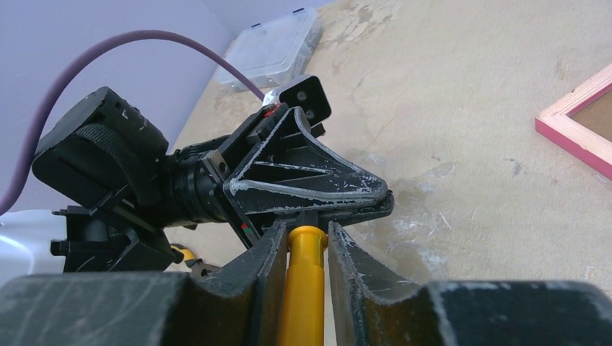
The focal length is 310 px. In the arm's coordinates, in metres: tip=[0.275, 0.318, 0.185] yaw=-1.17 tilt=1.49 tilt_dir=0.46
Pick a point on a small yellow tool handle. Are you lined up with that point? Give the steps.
Small yellow tool handle: pixel (302, 315)
Spot straight below the gripper: (421, 310)
Offset right in the picture: about 0.013 m (measured parallel to the ground, though from here the point appears left of the landing spot)
Offset up in the picture: about -0.042 m
Picture right, in the arm's axes = (cos(yaw), sin(yaw)) = (cos(-1.17), sin(-1.17)) = (0.390, -0.921)
Picture up, in the arm's axes = (-sin(yaw), cos(yaw)) = (0.921, 0.390)
Move = offset right * picture right + offset up * picture up = 0.013 * (0.390, -0.921) + (-0.042) * (0.921, 0.390) = (-0.034, -0.028) m
Goal = tip + move = (0.275, 0.318) + (-0.034, -0.028) = (0.241, 0.290) m
Length of the move = sqrt((-0.034)^2 + (-0.028)^2) = 0.044 m
Lined up (within 0.02 m)? 0.044 >= 0.02, so no
